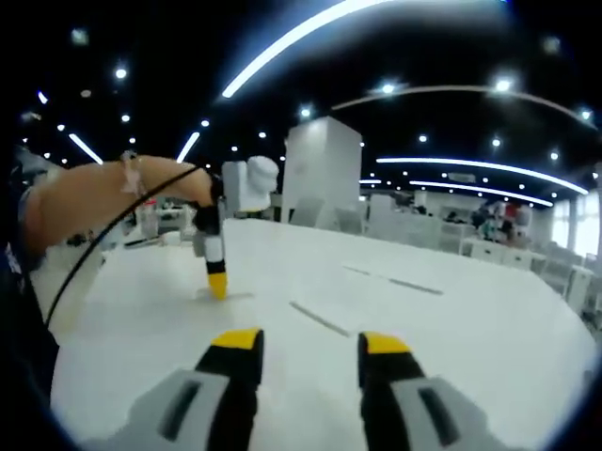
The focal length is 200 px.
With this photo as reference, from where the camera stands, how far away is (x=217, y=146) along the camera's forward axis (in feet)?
14.777

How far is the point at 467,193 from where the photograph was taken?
13.992ft

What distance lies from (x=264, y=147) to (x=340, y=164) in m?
2.550

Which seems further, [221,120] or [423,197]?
[423,197]

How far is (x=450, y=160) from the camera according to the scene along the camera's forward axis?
3790 mm

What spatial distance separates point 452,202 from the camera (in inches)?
181.59

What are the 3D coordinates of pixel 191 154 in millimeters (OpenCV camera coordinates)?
(-3434, -2539, 4719)

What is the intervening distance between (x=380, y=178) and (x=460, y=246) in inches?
167.27

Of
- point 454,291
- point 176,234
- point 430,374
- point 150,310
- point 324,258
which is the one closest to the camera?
point 430,374

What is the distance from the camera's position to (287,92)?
2536 mm

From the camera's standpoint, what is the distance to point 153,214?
62.3 cm

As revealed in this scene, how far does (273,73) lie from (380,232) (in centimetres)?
268.5

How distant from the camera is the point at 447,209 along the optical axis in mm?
4711

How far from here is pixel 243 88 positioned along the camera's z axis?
2.350m

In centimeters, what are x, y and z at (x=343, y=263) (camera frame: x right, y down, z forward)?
(9.9, 6.4, 53.3)

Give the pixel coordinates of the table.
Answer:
[489, 329]

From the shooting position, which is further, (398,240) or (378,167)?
(378,167)

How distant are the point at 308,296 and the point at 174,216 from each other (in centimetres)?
67.2
